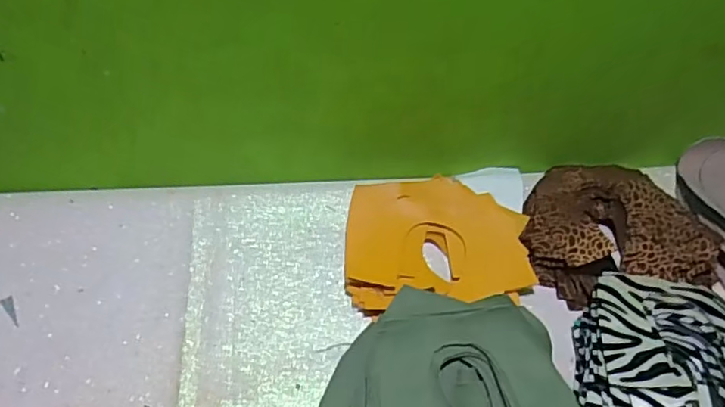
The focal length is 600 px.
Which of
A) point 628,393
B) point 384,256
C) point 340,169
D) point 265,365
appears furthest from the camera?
point 340,169

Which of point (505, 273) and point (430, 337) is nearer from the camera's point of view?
point (430, 337)

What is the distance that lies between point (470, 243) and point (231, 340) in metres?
0.257

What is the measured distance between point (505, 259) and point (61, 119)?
0.462 metres

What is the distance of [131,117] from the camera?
1.968ft

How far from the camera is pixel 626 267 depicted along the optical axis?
0.625 metres

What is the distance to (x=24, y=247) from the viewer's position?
1.970 ft

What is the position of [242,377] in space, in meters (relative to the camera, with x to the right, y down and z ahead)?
(-0.105, 0.153, 0.525)

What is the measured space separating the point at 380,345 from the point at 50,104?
38.3 cm

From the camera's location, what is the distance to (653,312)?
1.795 feet

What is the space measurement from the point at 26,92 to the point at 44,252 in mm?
158

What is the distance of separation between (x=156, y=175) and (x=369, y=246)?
0.252 m

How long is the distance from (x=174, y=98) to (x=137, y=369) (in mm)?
265

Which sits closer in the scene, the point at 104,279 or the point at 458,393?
the point at 458,393

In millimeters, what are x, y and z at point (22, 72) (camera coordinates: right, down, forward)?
(-308, -119, 541)

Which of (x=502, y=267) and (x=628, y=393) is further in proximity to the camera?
(x=502, y=267)

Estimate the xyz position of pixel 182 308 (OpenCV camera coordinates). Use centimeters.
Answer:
(-17.2, 10.0, 57.0)

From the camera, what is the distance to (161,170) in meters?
0.654

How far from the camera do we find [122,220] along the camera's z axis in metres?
0.630

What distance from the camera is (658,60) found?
0.616 meters

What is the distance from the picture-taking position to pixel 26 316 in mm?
551

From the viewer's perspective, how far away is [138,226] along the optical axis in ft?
2.059

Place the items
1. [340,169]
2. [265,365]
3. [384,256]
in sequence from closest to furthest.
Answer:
1. [265,365]
2. [384,256]
3. [340,169]
